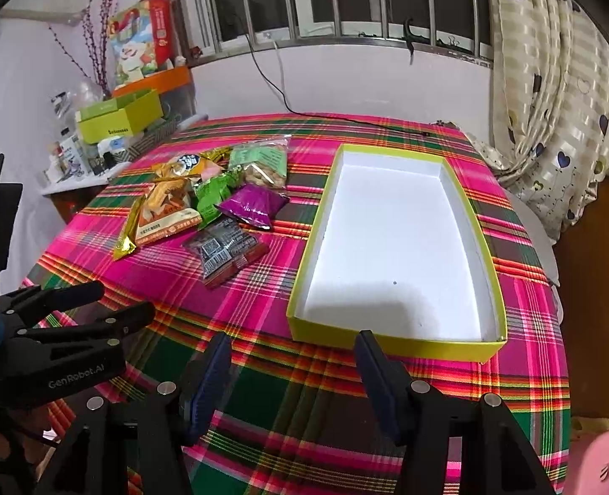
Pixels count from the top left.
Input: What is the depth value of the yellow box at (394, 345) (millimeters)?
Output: roughly 148 mm
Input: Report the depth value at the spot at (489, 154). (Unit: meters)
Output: roughly 0.602 m
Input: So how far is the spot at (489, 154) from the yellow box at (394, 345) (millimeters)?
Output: roughly 764 mm
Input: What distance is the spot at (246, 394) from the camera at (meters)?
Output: roughly 0.150 m
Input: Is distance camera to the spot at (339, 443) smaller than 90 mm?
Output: no
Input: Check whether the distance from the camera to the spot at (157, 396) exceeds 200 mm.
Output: no
